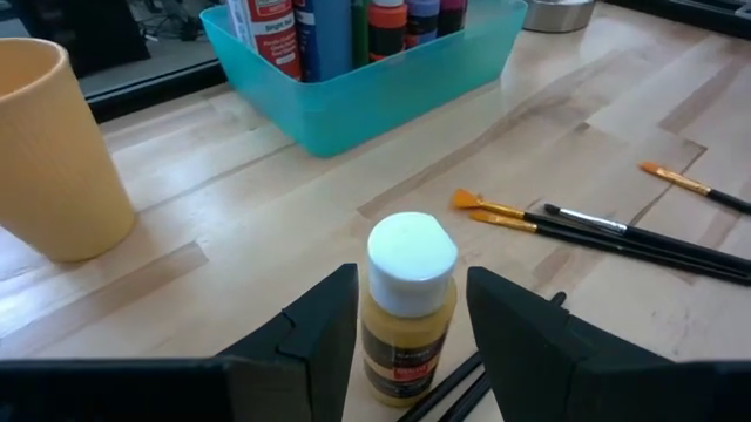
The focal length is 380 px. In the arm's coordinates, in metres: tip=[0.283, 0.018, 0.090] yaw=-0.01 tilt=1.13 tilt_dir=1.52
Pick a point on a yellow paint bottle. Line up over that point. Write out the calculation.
Yellow paint bottle: pixel (406, 307)
Spot straight below the gripper: (404, 314)
Offset right in the picture ≈ 0.001 m
Offset up in the picture ≈ 0.003 m
Picture right, in the arm's axes = (cos(yaw), sin(yaw)) = (cos(-0.01), sin(-0.01)) = (1.000, -0.010)
Picture up, in the arm's axes = (-sin(yaw), cos(yaw)) = (0.010, 1.000)
Move = offset right × picture right + offset up × picture up = 0.001 × (1.000, -0.010) + 0.003 × (0.010, 1.000) = (0.001, 0.003) m
Goal = tip + move = (0.283, 0.018) + (0.001, 0.003) = (0.284, 0.021) m
Length of the move = √(0.001² + 0.003²) = 0.003 m
Already lined up (within 0.02 m)? 0.003 < 0.02, so yes
